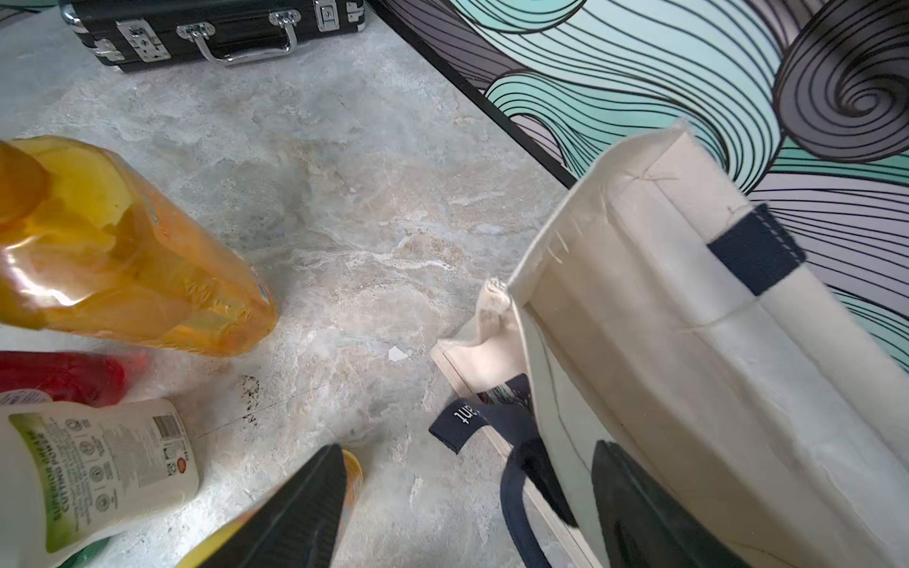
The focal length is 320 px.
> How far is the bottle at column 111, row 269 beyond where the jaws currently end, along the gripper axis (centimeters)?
7.5 centimeters
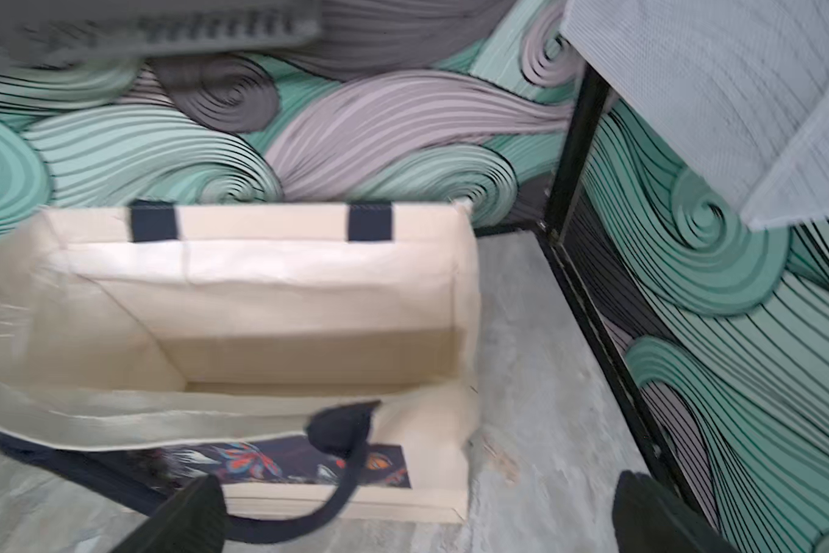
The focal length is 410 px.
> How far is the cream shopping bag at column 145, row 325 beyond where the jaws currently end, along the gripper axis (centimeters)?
25.7 centimeters
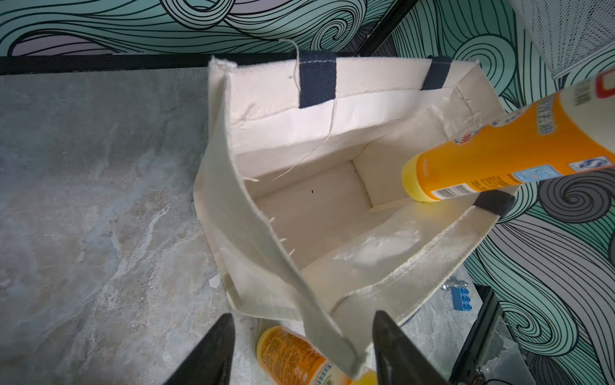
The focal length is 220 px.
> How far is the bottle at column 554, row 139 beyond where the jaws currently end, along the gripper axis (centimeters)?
7.1 centimeters
